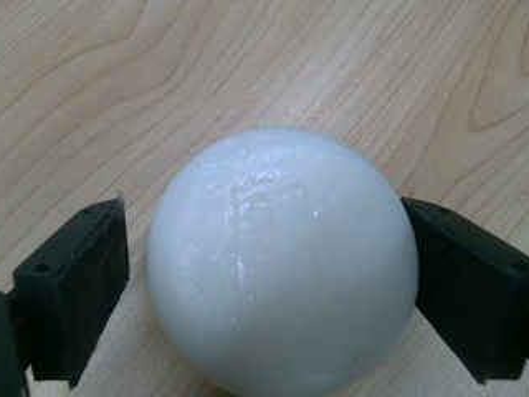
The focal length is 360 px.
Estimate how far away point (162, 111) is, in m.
0.127
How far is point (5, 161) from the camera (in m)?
0.127
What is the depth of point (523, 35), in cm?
12.6
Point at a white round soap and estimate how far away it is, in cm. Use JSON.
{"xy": [283, 255], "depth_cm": 6.7}
